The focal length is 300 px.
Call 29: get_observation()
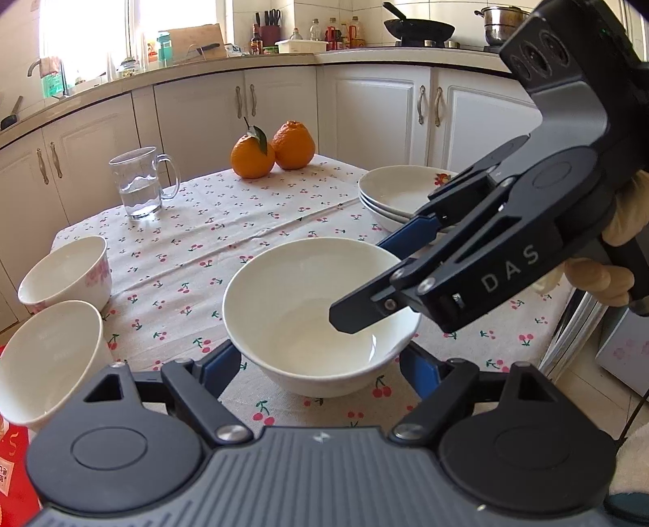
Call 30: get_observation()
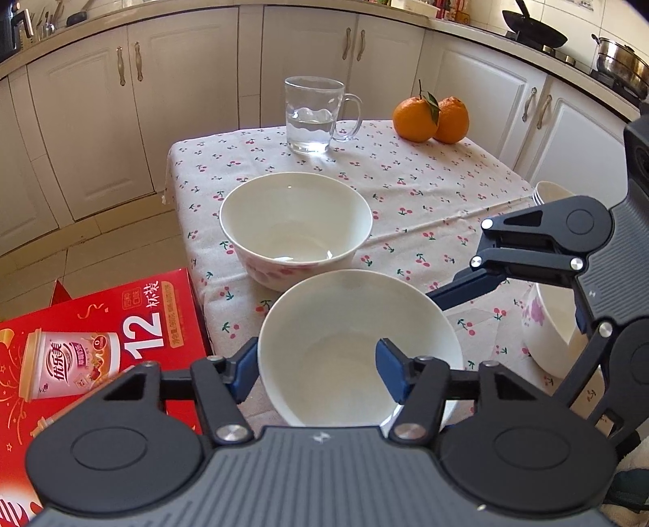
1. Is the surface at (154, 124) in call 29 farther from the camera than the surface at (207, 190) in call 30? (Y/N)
Y.
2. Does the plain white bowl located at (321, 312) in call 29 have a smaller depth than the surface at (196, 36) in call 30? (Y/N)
Y.
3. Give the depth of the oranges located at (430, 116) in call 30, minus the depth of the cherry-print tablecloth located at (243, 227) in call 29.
6.9 cm.
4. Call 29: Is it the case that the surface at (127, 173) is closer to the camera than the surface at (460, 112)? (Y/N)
Y.
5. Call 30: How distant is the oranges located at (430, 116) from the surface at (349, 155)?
17.1 cm.
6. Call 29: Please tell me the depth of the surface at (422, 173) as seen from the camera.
40.5 cm.
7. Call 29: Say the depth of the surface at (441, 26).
85.5 cm.
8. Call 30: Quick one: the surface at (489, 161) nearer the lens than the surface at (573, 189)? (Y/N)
Y.
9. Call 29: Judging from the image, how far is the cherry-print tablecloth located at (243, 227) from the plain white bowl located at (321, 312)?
20.1 cm.
